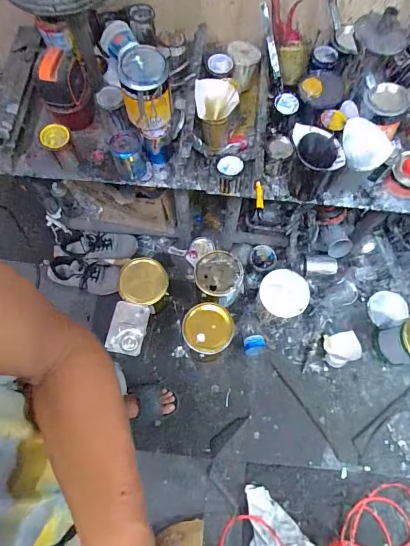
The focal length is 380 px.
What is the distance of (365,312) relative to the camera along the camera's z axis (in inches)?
55.43

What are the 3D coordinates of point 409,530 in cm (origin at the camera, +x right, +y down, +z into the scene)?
(62.5, 78.5, 116.3)

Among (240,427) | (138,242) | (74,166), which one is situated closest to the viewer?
(74,166)

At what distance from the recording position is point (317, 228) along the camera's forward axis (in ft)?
4.126

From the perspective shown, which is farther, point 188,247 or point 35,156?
point 188,247

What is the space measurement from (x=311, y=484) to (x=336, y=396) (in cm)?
29.0

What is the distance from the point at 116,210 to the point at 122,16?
0.594 metres

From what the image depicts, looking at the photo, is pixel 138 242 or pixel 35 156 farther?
pixel 138 242

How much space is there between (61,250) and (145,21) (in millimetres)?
787

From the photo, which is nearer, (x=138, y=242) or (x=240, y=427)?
(x=240, y=427)

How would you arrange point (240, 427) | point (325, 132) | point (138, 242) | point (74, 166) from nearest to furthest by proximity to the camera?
point (325, 132) → point (74, 166) → point (240, 427) → point (138, 242)

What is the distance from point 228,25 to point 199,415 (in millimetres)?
1256

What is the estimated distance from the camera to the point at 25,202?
126.9 cm

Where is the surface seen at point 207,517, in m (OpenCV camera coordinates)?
(0.009, 0.740, 1.174)

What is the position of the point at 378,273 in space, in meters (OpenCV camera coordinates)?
(0.638, 0.002, 1.383)

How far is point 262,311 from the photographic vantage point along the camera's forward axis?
54.67 inches

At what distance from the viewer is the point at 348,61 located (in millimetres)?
961

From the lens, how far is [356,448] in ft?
4.175

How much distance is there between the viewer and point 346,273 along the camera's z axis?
1.419 m

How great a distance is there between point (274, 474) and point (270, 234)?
0.786 metres

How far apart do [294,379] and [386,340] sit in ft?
1.157

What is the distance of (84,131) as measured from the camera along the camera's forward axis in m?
1.009

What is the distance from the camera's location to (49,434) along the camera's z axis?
339 mm
